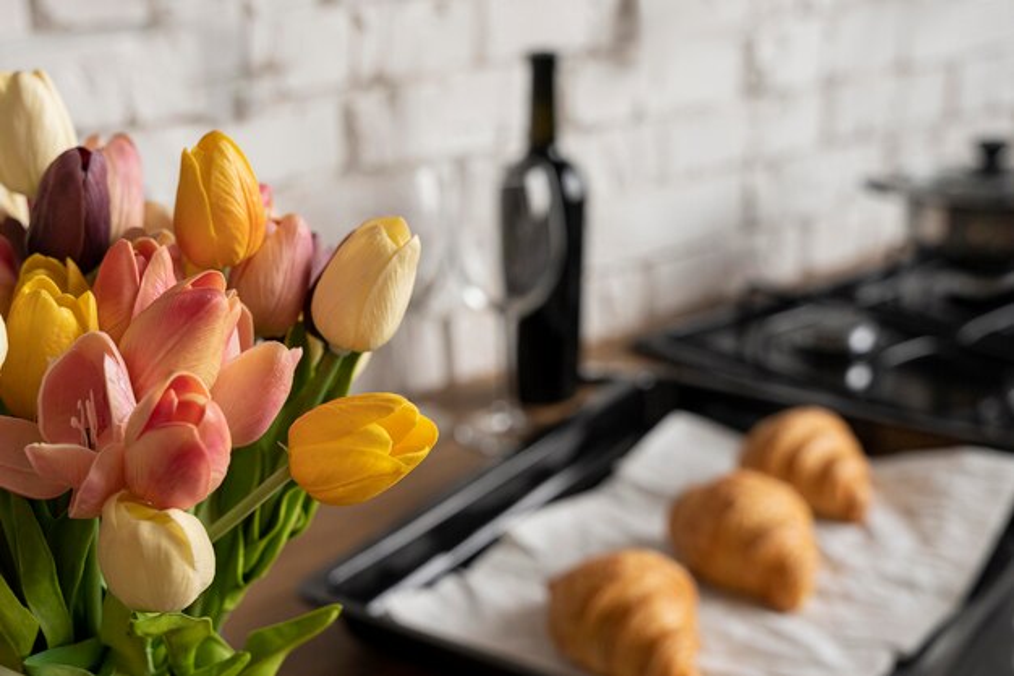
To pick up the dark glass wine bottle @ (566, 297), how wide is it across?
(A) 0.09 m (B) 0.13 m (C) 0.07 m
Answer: (C) 0.07 m
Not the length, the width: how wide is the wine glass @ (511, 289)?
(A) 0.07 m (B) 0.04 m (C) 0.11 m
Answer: (A) 0.07 m
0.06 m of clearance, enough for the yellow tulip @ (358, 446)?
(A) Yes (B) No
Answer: (A) Yes
